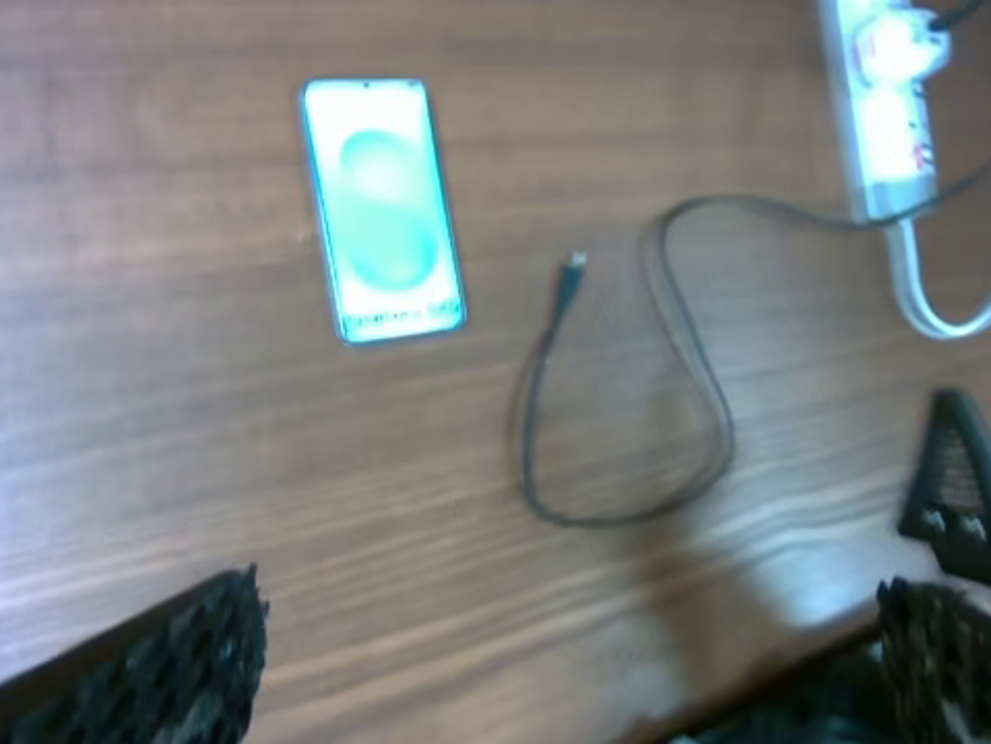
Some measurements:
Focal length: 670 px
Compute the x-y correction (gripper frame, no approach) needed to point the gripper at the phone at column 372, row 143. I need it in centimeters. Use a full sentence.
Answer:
Lining the jaws up with the phone requires a translation of 12 centimetres to the left and 2 centimetres up.
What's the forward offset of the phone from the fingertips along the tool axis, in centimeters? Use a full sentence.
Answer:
The forward offset of the phone from the gripper's fingertips along the gripper's axis is 34 centimetres.
